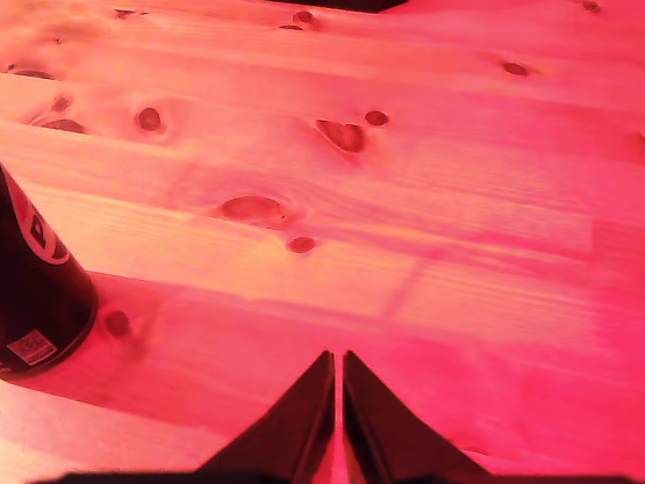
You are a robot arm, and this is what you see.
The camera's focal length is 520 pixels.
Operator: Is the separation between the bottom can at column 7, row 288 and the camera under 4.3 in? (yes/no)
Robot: no
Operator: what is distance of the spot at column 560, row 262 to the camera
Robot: approx. 10.8 in
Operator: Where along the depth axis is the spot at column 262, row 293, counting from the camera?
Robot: approx. 10.8 in
